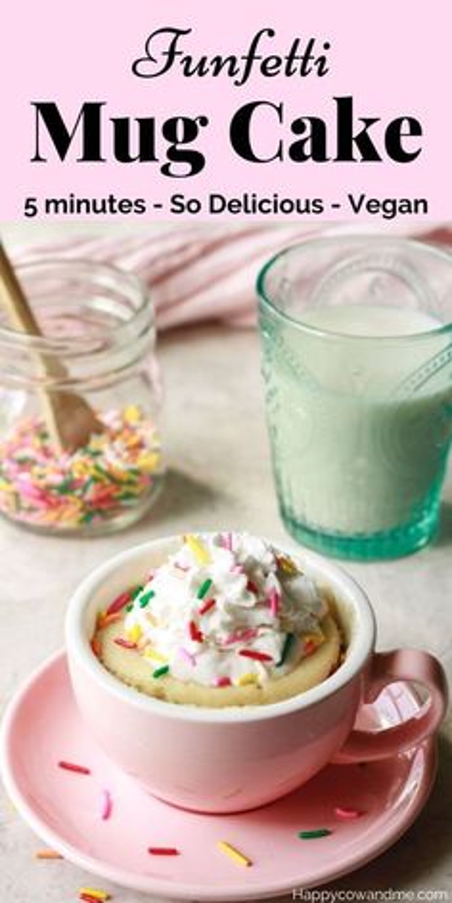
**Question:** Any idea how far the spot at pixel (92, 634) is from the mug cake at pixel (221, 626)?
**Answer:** 5.1 cm

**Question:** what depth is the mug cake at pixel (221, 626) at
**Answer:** 73.7 cm

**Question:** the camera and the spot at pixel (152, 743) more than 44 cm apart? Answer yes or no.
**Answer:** Yes

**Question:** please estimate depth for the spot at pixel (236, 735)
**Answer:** 71.8 cm

